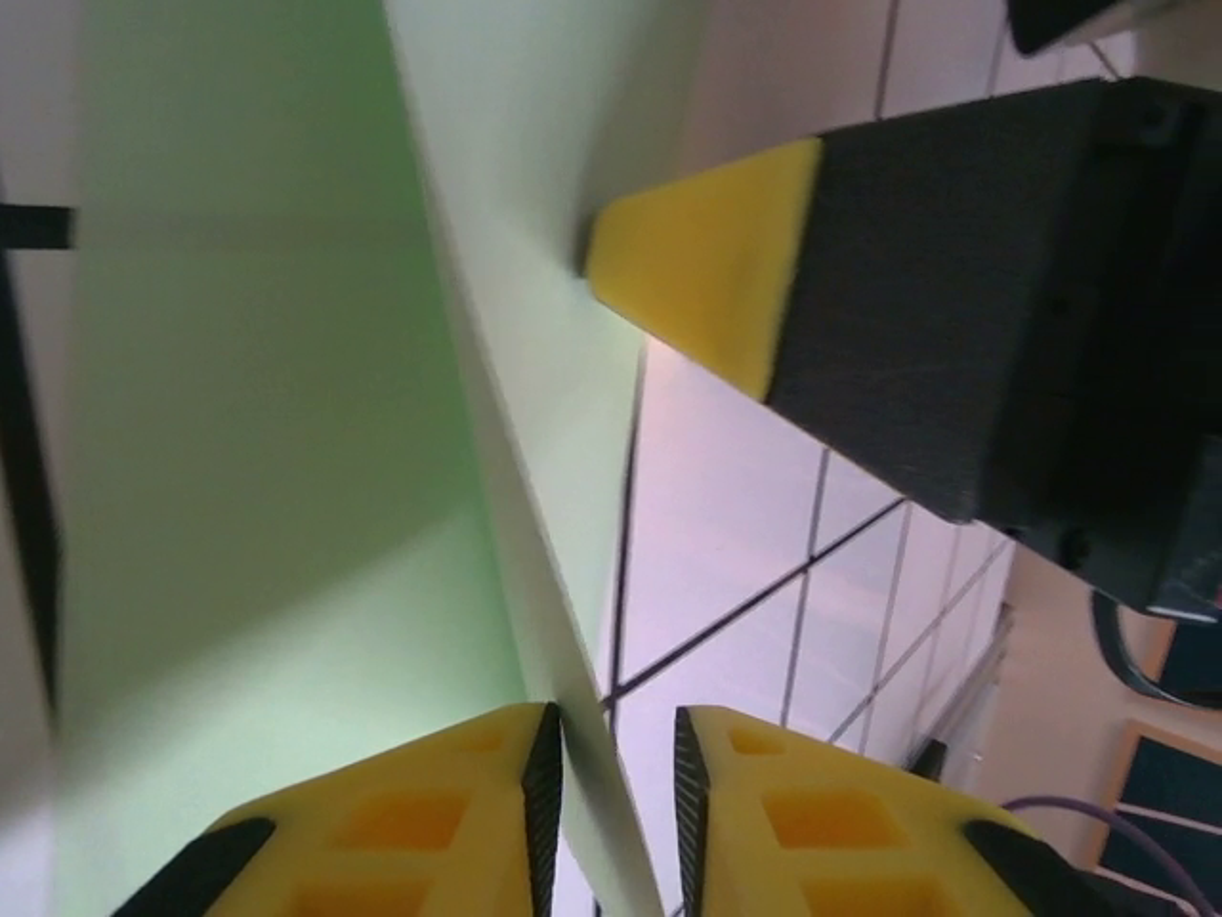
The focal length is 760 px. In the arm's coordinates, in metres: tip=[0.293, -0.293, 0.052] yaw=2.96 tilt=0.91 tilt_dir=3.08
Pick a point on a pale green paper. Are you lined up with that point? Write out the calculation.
Pale green paper: pixel (287, 606)
Spot straight below the gripper: (404, 621)
Error right in the picture ~ -0.018 m
Error up in the picture ~ 0.011 m
Picture right, in the arm's axes = (cos(yaw), sin(yaw)) = (cos(2.96), sin(2.96)) = (-0.984, 0.181)
Picture up, in the arm's axes = (-sin(yaw), cos(yaw)) = (-0.181, -0.984)
Move = error right * picture right + error up * picture up = -0.018 * (-0.984, 0.181) + 0.011 * (-0.181, -0.984) = (0.016, -0.014) m
Target = tip + move = (0.293, -0.293) + (0.016, -0.014) = (0.309, -0.307) m
Distance to move = sqrt(0.016**2 + (-0.014)**2) = 0.021 m
Lined up (within 0.02 m)? 0.021 >= 0.02, so no
